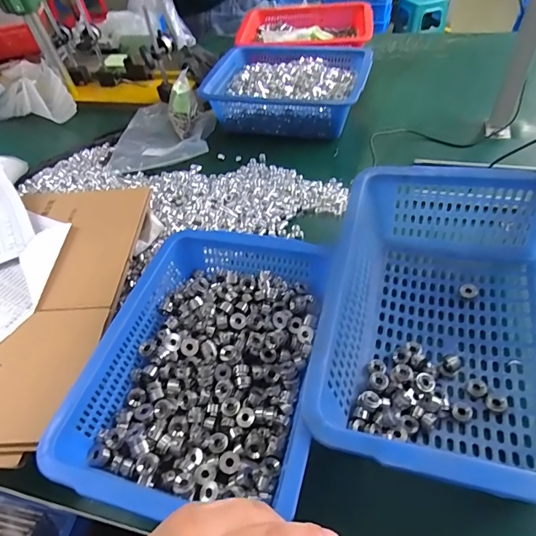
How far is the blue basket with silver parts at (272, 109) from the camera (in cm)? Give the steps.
Edges: (198, 89), (363, 89)
Real size ≈ 34.4 cm
Size in the image = 363 - 198 = 165 px
Focal length ≈ 410 px
Depth = focal length · real size / size in the image = 410 · 34.4 / 165 = 85.5 cm
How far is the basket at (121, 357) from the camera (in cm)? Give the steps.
Edges: (39, 440), (310, 438)
Real size ≈ 29.8 cm
Size in the image = √((310 - 39)² + (440 - 438)²) = 271 px
Depth = focal length · real size / size in the image = 410 · 29.8 / 271 = 45.1 cm
